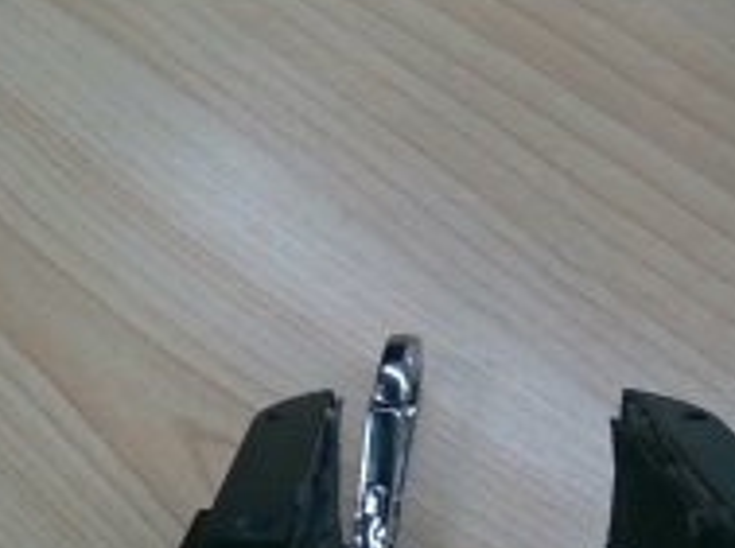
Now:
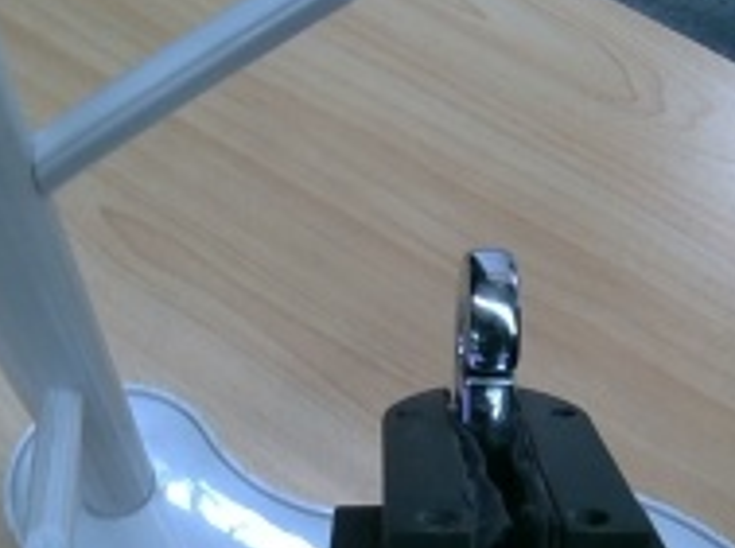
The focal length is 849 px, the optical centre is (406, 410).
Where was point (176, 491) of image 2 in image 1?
out of view
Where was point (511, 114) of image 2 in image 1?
out of view
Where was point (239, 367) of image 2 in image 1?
out of view
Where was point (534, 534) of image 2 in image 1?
on the gripper
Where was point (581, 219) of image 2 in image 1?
out of view
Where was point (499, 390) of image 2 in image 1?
on the gripper
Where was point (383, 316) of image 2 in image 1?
out of view
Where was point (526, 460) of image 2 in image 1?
on the gripper
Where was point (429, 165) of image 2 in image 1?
out of view
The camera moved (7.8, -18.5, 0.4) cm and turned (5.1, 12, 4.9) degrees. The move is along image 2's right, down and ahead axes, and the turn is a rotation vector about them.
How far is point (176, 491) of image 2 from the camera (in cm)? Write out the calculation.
Match in image 1: out of view, so can't triangulate
Depth by eye ≈ 23.1 cm
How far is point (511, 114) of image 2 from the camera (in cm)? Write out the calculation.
Match in image 1: out of view, so can't triangulate
Depth by eye ≈ 32.3 cm
